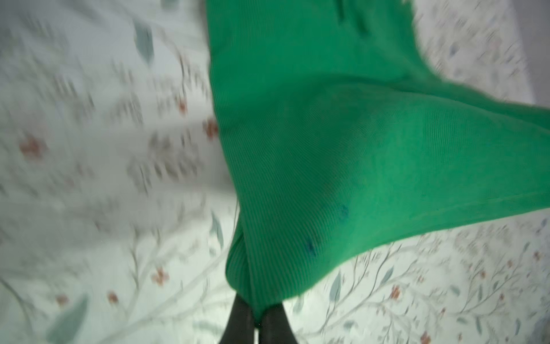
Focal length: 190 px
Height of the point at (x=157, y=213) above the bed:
0.0 in
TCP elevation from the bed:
3.3 in
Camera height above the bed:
7.0 in
